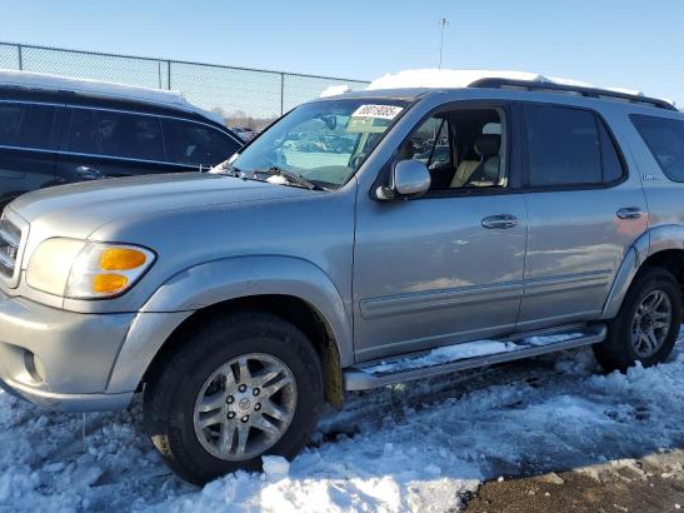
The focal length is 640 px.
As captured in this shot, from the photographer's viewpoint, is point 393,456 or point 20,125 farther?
point 20,125

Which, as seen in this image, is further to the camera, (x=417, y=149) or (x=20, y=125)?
(x=20, y=125)

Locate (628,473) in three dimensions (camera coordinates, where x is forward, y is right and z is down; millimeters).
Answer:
(3399, 1547, 1172)

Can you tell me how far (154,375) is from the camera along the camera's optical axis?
9.41 ft

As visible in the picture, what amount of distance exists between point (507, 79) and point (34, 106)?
453 cm

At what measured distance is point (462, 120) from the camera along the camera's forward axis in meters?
4.08

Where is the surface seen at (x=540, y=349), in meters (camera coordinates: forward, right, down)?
(4.00, 1.25, 0.59)

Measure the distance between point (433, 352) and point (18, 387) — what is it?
6.92 ft

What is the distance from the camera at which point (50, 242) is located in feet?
9.21

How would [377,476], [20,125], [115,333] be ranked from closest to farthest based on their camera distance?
[115,333] → [377,476] → [20,125]

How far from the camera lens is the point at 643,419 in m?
4.02

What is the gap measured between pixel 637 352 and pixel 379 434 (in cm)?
237

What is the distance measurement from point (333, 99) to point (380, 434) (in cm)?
216

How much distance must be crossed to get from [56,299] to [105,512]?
38.1 inches

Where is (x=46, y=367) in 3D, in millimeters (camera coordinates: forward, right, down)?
(2670, -1228, 461)

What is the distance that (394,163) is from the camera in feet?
11.1

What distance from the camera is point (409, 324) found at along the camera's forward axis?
3.50 metres

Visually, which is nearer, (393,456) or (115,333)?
(115,333)

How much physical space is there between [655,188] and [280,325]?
310 centimetres

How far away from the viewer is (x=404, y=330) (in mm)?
3503

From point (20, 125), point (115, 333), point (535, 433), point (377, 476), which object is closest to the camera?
point (115, 333)

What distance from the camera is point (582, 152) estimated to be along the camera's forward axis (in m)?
4.29

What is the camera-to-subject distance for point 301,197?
3167 mm
